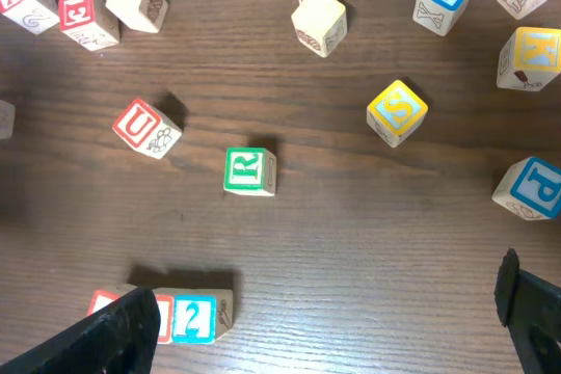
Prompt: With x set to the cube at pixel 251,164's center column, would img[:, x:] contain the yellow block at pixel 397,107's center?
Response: yes

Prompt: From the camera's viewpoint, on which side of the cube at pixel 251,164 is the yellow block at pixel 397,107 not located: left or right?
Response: left

